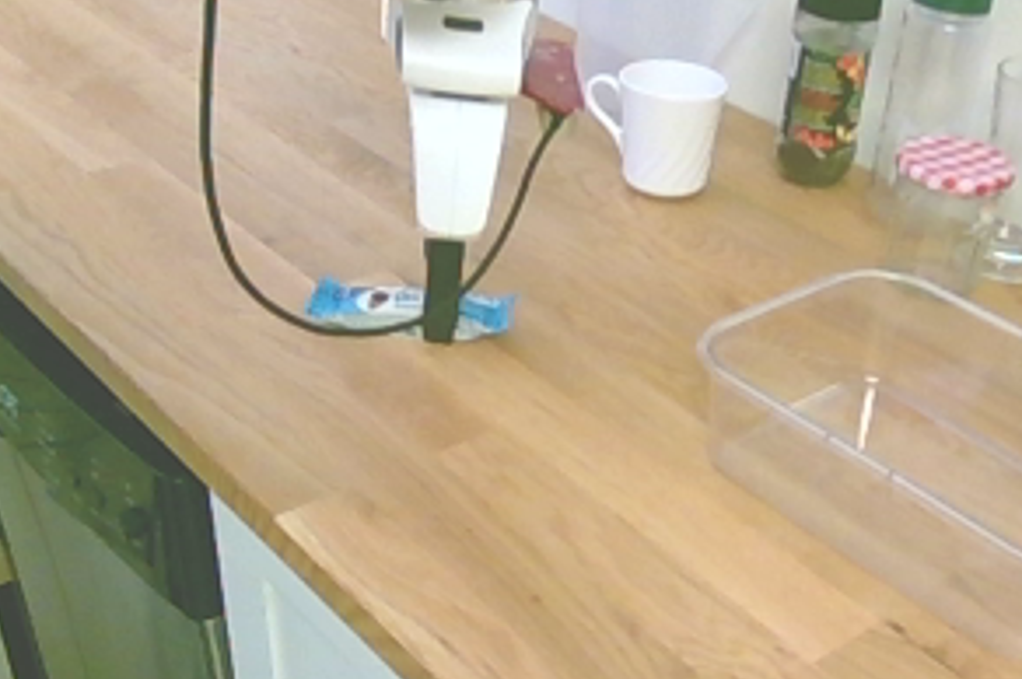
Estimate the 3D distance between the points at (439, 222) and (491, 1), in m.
0.120
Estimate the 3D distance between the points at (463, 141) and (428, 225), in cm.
5.1
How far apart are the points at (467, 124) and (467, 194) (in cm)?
3.7
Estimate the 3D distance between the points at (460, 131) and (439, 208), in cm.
4.3
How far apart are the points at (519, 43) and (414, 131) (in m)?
0.074
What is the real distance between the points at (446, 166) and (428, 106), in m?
0.031
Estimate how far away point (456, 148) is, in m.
0.726
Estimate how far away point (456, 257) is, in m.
0.807
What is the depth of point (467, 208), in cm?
74.4
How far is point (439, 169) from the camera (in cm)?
73.0
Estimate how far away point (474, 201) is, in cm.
74.2
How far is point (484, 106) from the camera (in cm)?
72.6
